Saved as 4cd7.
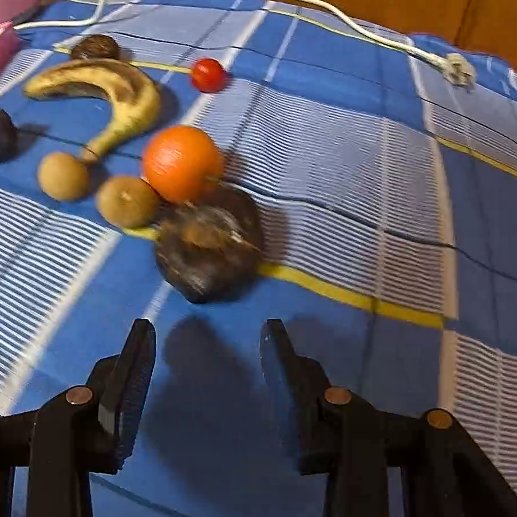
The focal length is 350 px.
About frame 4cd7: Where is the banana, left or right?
left
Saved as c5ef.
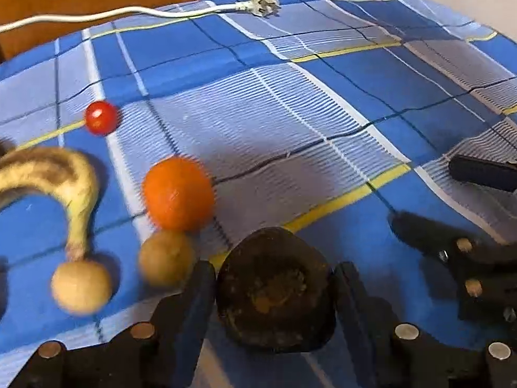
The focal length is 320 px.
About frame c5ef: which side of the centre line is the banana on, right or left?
left
